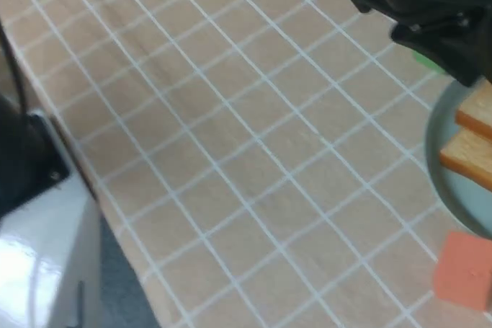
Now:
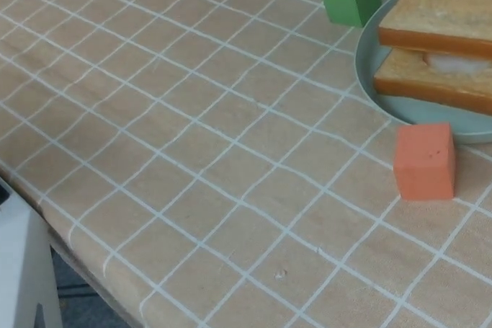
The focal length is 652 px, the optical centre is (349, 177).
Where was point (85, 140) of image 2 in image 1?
[149, 129]
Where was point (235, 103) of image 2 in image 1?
[299, 129]
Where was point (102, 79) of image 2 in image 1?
[177, 60]
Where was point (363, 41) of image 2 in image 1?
[439, 102]
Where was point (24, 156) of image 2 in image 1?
[89, 129]
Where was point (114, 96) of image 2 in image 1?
[185, 85]
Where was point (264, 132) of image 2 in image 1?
[320, 174]
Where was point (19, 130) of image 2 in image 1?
[88, 96]
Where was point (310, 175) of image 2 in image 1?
[352, 239]
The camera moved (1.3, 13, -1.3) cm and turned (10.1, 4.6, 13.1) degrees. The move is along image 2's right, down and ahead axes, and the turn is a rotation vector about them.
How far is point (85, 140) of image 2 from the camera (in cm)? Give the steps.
Same point in image 1: (149, 129)
Lens distortion: small
Without the rotation = (149, 129) rotated by (-10.1, -4.6, -13.1) degrees = (96, 298)
Shift in y = 298 - 140 = 158 px
Pixels from centre = 298 - 177 = 121 px
Depth = (focal length * move down - pixels from centre * move ahead) / shift = (652 * 13 - 121 * (-1.3)) / 158 = (8476 - (-157.3)) / 158 = 8633.3 / 158 = 54.6 cm
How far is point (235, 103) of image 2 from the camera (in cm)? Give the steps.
Same point in image 1: (299, 129)
Lens distortion: small
Without the rotation = (299, 129) rotated by (-10.1, -4.6, -13.1) degrees = (249, 262)
Shift in y = 262 - 103 = 159 px
Pixels from centre = 262 - 177 = 85 px
Depth = (focal length * move down - pixels from centre * move ahead) / shift = (652 * 13 - 85 * (-1.3)) / 159 = (8476 - (-110.5)) / 159 = 8586.5 / 159 = 54.0 cm
